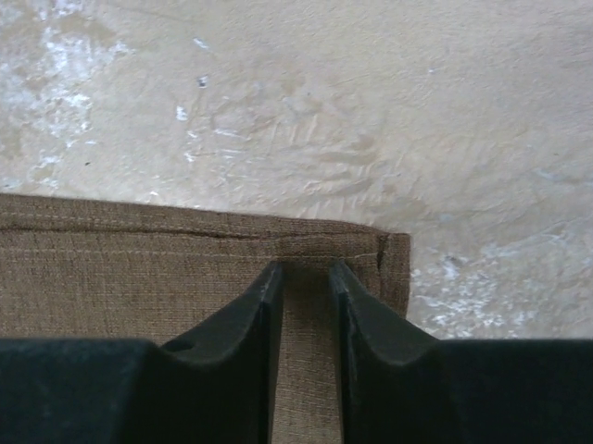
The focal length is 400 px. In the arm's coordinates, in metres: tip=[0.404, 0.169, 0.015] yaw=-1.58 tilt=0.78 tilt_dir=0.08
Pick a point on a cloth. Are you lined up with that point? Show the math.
Cloth: at (36, 267)
Going straight down, the gripper lands at: (307, 267)
Error right in the picture: about -0.109 m
Error up in the picture: about -0.002 m
Picture right, in the arm's axes = (cos(yaw), sin(yaw)) = (cos(-1.58), sin(-1.58)) = (-0.009, -1.000)
Picture up, in the arm's axes = (-sin(yaw), cos(yaw)) = (1.000, -0.009)
Move = error right * picture right + error up * picture up = -0.109 * (-0.009, -1.000) + (-0.002) * (1.000, -0.009) = (-0.001, 0.109) m
New position = tip + move = (0.404, 0.169) + (-0.001, 0.109) = (0.403, 0.278) m
Distance to move = sqrt((-0.001)^2 + 0.109^2) = 0.109 m
Lined up (within 0.02 m)? 0.109 >= 0.02, so no
